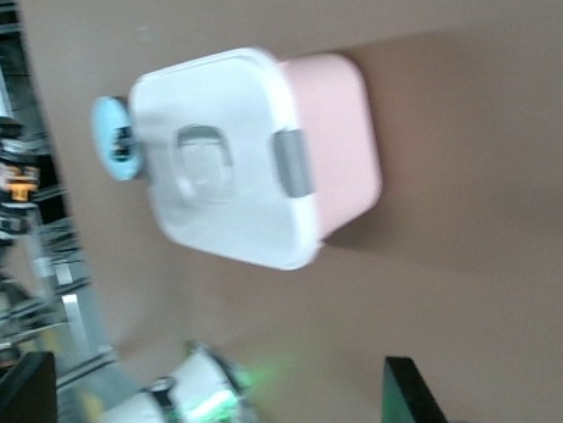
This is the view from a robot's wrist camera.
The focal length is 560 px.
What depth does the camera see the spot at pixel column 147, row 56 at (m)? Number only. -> 0.988
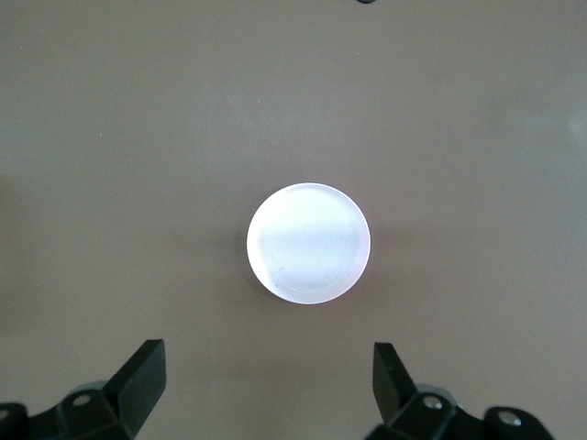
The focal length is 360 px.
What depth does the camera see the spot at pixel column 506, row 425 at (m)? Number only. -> 0.093
